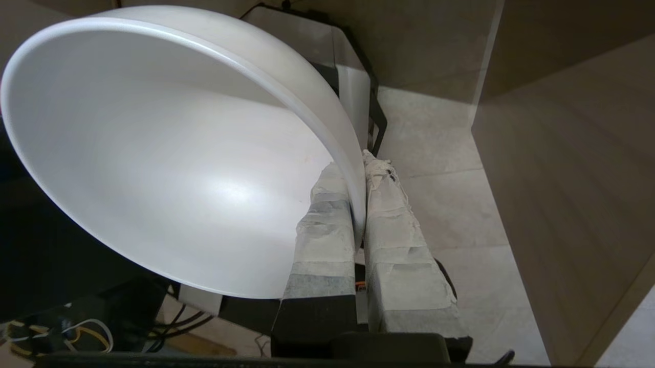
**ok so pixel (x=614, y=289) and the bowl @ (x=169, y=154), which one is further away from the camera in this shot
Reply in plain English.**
Of pixel (x=614, y=289) and the bowl @ (x=169, y=154), the more distant from the viewpoint is pixel (x=614, y=289).

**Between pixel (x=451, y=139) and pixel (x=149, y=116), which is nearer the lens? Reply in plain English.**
From the camera's viewpoint, the closer of pixel (x=149, y=116) and pixel (x=451, y=139) is pixel (x=149, y=116).

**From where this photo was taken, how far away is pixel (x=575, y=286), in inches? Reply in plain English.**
The camera sees pixel (x=575, y=286) at a depth of 13.9 inches.

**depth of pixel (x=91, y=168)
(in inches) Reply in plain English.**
Relative to the camera, pixel (x=91, y=168) sits at a depth of 6.2 inches.

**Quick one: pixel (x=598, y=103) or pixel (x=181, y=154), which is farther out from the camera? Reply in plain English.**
Comparing pixel (x=598, y=103) and pixel (x=181, y=154), the more distant object is pixel (x=598, y=103).

